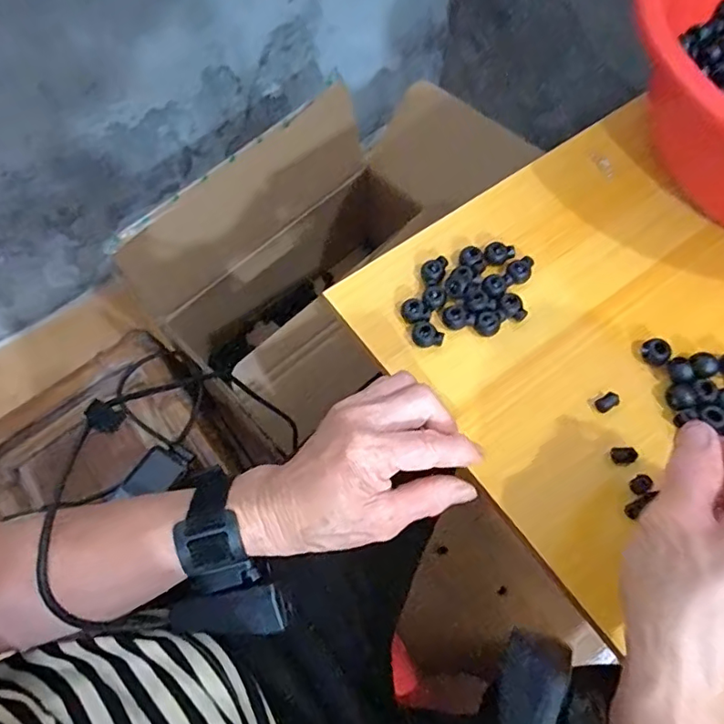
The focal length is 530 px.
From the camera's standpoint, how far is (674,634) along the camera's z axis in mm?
214

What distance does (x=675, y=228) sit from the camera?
420 millimetres

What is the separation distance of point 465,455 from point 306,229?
62.7 centimetres

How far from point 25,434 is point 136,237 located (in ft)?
0.89

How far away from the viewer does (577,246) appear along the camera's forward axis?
412 mm

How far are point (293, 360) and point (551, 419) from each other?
1.254 feet

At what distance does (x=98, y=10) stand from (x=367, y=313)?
60.5 cm

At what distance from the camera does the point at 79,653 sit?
320 millimetres

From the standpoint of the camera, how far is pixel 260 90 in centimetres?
89.6

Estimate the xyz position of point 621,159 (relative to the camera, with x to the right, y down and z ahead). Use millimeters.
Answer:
(218, -170, 450)

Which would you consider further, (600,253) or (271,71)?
(271,71)

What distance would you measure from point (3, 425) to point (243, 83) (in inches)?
24.62

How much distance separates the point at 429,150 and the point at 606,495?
65.1 cm

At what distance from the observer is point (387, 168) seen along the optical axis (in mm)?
847

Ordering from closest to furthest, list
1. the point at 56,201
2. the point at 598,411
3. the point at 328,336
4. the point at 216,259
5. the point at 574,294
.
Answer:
the point at 598,411 → the point at 574,294 → the point at 328,336 → the point at 216,259 → the point at 56,201

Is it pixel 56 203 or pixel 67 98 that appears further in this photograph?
pixel 56 203

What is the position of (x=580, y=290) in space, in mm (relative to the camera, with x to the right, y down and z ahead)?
(161, -53, 394)

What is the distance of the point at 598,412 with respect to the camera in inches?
13.85

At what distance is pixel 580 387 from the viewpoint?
0.36 metres

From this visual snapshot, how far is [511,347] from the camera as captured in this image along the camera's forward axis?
374mm

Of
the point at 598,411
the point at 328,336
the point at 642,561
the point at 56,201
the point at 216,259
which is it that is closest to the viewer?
the point at 642,561

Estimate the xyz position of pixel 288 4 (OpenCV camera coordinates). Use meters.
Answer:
(-0.112, -0.547, 0.813)

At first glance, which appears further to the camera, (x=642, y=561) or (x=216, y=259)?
(x=216, y=259)
